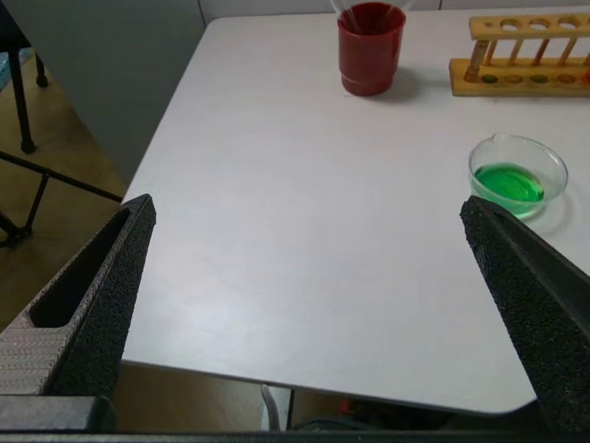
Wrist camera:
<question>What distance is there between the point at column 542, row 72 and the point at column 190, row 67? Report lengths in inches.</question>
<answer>19.3 in</answer>
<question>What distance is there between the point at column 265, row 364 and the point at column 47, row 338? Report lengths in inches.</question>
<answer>11.8 in</answer>
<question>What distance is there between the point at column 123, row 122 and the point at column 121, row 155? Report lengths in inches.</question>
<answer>6.0 in</answer>
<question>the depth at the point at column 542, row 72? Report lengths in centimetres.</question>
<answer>51.2 cm</answer>
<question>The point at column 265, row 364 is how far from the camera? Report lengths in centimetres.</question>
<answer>35.2 cm</answer>
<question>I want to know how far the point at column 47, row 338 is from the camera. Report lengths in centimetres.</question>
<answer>7.2 cm</answer>
